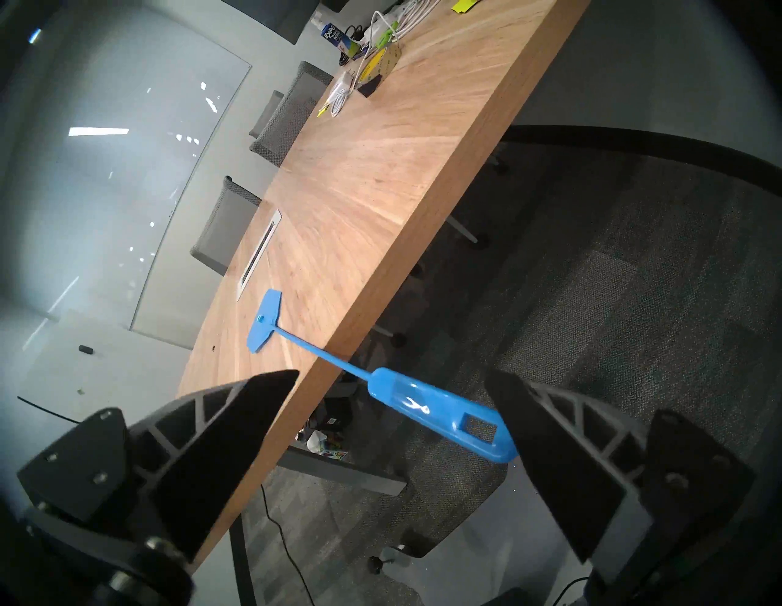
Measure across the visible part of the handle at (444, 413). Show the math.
Actual size ~ 2.2 cm
Edges: (435, 431), (455, 394)
Size in the image = sqrt((455 - 435)**2 + (431 - 394)**2) = 42 px
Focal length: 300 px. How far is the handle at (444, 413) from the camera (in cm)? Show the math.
Depth = focal length * actual size / size in the image = 300 * 2.2 / 42 = 15.7 cm
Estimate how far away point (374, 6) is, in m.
0.89
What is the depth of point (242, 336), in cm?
56.4
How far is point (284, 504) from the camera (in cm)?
161.5
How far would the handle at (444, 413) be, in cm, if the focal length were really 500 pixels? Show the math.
Depth = focal length * actual size / size in the image = 500 * 2.2 / 42 = 26.2 cm
